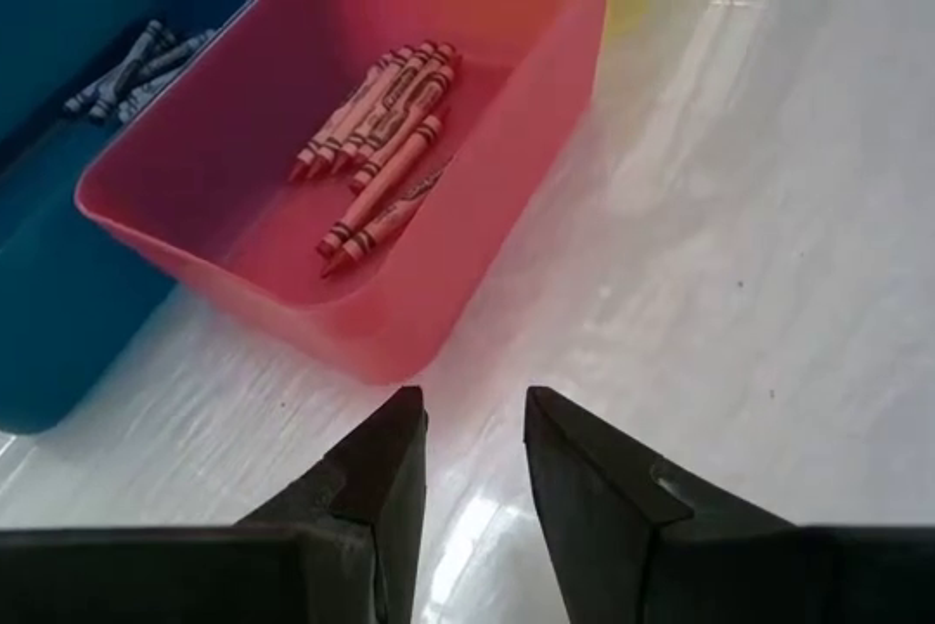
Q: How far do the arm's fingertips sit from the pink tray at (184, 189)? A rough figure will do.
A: 17 centimetres
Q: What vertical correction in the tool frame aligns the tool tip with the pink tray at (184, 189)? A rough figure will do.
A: 3 centimetres up
